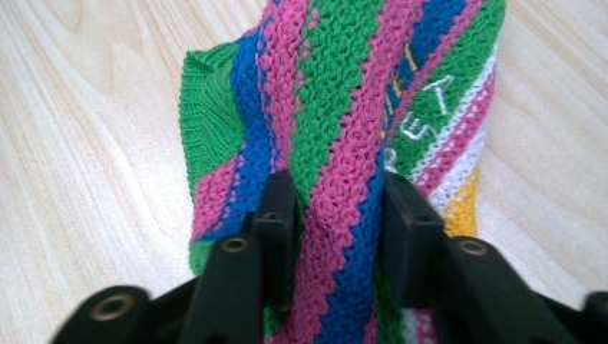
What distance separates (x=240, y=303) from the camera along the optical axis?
5.1 cm

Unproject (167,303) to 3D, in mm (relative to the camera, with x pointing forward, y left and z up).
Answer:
(60, 27, -26)

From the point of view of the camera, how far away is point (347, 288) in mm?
78

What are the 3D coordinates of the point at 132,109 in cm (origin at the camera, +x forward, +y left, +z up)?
(13.8, 7.6, 2.8)

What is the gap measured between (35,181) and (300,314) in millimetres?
132

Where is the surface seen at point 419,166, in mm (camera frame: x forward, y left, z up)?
(94, -35, 1)

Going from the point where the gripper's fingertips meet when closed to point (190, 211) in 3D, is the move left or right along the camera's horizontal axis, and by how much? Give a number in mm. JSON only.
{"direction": "left", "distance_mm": 54}

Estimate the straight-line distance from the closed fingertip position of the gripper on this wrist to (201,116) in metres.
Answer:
0.053

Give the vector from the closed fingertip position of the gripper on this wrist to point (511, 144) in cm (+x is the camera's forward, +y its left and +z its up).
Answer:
(0.6, -7.1, 1.7)

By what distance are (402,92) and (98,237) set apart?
0.420 ft

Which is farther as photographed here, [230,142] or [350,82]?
[230,142]

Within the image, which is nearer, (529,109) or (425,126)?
(425,126)

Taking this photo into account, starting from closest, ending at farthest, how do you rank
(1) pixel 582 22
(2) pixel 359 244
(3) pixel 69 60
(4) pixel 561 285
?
(2) pixel 359 244, (4) pixel 561 285, (1) pixel 582 22, (3) pixel 69 60

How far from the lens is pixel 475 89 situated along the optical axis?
0.093 metres

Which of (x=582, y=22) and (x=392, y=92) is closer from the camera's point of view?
(x=392, y=92)

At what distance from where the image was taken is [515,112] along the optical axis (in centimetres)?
12.1

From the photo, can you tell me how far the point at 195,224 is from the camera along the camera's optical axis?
99 mm

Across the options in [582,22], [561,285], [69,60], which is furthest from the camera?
[69,60]

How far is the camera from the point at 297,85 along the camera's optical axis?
8.5 cm

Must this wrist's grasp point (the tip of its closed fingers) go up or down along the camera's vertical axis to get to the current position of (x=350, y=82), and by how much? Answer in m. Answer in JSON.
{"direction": "up", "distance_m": 0.030}

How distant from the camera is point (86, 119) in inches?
5.50

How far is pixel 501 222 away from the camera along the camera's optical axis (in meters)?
0.112

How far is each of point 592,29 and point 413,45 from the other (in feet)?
0.306

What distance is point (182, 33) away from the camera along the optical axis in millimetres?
145

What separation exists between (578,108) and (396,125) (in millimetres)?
82

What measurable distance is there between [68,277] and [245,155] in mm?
91

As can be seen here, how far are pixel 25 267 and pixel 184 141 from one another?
3.27 inches
